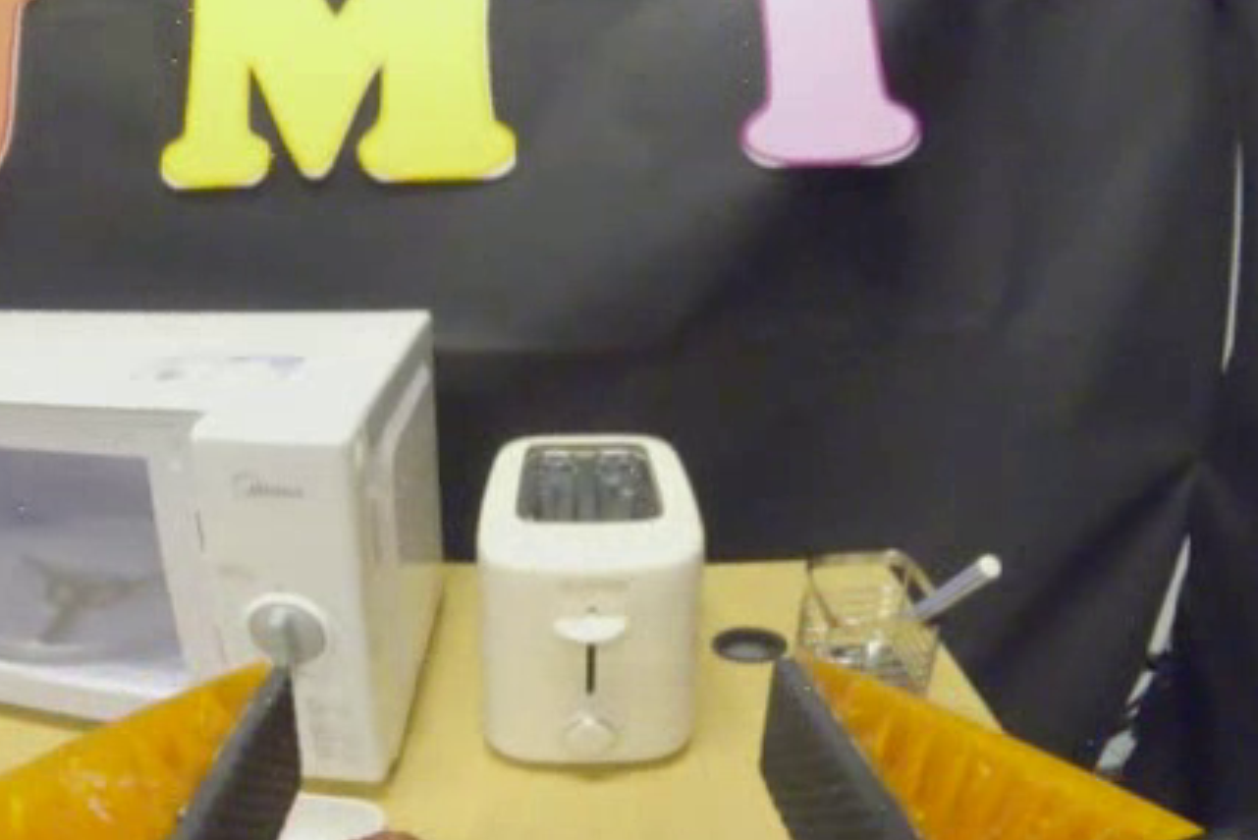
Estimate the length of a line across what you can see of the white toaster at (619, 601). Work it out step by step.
Actual size ≈ 12.1 cm
Edges: (478, 601), (702, 601)
Size in pixels = 702 - 478 = 224 px
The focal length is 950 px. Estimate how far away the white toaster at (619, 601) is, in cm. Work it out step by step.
Distance from the camera = focal length * actual size / size in pixels = 950 * 12.1 / 224 = 51.3 cm
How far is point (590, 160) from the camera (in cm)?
85.6
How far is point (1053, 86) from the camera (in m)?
0.788
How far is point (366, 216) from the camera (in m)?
0.885
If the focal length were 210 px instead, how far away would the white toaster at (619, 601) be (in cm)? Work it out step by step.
Distance from the camera = focal length * actual size / size in pixels = 210 * 12.1 / 224 = 11.3 cm
